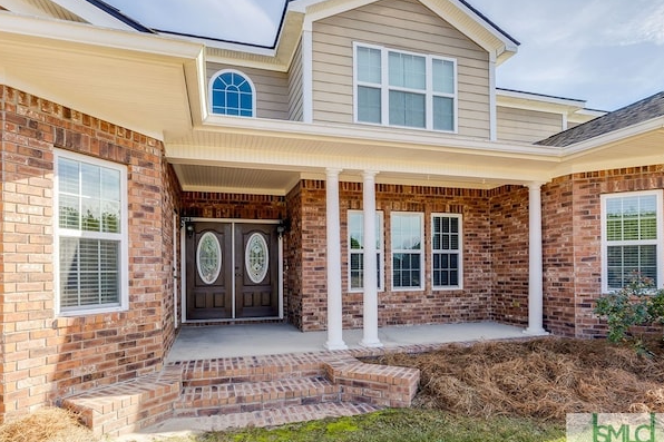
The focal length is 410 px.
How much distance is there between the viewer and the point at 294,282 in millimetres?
7516

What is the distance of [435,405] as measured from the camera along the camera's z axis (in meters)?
4.15

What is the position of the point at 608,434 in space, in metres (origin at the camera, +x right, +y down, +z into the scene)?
(2.42, 1.87, 3.62)

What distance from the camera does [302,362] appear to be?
485 centimetres

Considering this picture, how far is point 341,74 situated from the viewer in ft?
21.9

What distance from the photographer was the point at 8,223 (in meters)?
3.28

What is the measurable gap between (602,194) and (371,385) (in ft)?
16.3

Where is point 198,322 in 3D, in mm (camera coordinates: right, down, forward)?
(-2519, 1916, 7690)

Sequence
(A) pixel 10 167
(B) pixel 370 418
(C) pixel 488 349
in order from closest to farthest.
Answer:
1. (A) pixel 10 167
2. (B) pixel 370 418
3. (C) pixel 488 349

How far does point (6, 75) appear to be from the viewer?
3255 mm

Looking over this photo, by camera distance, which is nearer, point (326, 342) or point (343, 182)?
point (326, 342)

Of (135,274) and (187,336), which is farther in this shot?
(187,336)

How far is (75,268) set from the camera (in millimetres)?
3849

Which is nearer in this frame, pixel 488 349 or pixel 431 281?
pixel 488 349

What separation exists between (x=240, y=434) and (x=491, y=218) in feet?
21.8

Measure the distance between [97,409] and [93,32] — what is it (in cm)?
293

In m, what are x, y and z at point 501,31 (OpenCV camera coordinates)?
(2.98, -3.33, 7.29)

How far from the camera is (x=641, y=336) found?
5.94 metres

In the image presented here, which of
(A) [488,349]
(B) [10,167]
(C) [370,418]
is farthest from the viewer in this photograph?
(A) [488,349]

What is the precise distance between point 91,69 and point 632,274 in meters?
7.43

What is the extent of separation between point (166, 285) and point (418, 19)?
19.4 feet

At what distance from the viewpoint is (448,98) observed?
284 inches

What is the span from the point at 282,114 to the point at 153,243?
3876 millimetres
